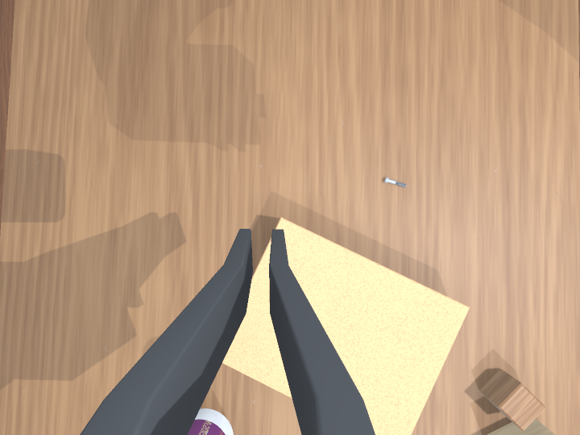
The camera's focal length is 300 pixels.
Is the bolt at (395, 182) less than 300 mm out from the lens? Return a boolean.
true
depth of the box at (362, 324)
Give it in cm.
22.4 cm
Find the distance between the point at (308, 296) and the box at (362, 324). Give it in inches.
1.8 in
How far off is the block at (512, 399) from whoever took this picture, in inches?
8.9 in
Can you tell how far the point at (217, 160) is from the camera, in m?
0.267 m
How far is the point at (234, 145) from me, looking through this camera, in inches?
10.5 in
